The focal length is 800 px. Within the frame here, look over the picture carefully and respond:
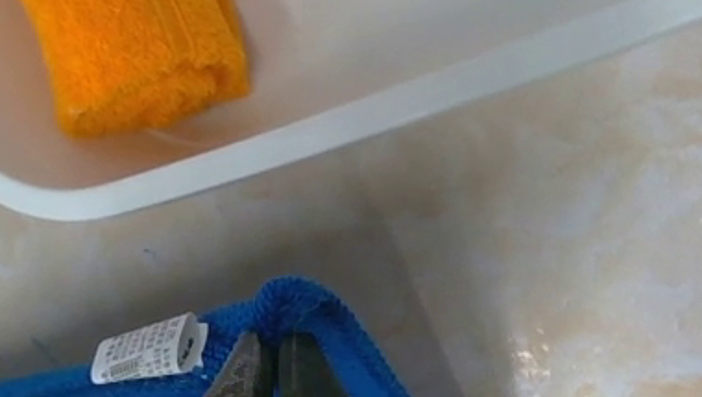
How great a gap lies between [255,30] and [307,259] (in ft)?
0.255

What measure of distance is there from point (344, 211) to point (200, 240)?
0.056 m

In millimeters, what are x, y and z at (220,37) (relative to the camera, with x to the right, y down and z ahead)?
(-38, -46, 231)

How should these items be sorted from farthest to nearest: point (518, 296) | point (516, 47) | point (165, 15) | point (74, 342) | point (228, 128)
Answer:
point (74, 342) > point (228, 128) > point (518, 296) > point (165, 15) > point (516, 47)

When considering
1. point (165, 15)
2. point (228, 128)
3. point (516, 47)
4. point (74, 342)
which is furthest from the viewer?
point (74, 342)

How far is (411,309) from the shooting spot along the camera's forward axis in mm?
257

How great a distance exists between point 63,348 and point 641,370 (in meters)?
0.210

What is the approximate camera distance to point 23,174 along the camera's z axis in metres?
0.211

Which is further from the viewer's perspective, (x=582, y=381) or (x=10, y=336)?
(x=10, y=336)

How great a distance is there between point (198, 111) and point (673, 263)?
0.496 feet

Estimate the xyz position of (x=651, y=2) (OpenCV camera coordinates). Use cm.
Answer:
(5.5, -3.6, 15.1)

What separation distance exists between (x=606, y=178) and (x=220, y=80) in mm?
118

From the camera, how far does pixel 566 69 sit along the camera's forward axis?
6.21 inches

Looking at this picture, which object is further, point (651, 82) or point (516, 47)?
point (651, 82)

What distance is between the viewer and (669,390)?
23.3cm

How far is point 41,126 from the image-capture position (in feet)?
0.765

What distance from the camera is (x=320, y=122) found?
17.5 centimetres

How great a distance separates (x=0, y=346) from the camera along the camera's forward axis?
1.039 feet

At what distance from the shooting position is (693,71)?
22.5 centimetres

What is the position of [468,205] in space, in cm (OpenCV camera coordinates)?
(3.6, 0.3, 24.9)

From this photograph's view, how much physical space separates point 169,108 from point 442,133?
8.3 centimetres

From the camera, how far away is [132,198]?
0.636ft

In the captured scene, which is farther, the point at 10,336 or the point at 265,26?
the point at 10,336
